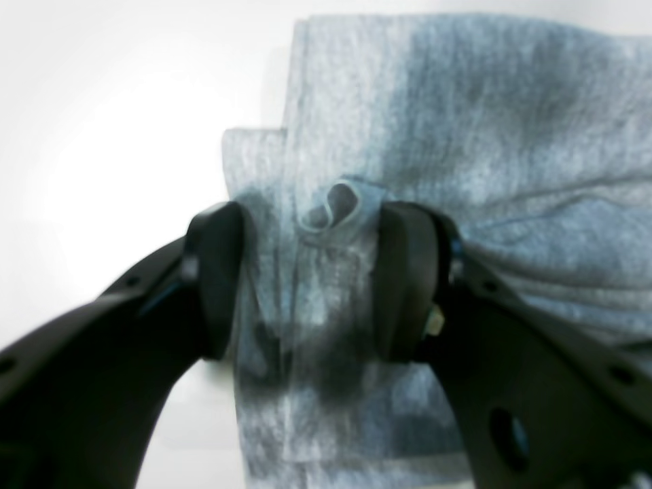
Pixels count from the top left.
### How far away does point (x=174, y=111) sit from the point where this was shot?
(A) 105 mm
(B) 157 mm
A

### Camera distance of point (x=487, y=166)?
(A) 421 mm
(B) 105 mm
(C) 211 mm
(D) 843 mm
B

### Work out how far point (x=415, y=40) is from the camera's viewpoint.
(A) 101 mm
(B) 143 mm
A

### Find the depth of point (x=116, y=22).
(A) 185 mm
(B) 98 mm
B

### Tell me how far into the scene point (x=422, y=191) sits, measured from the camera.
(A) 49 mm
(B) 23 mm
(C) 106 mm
C

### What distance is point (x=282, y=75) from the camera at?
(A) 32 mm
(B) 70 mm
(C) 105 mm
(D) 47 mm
C

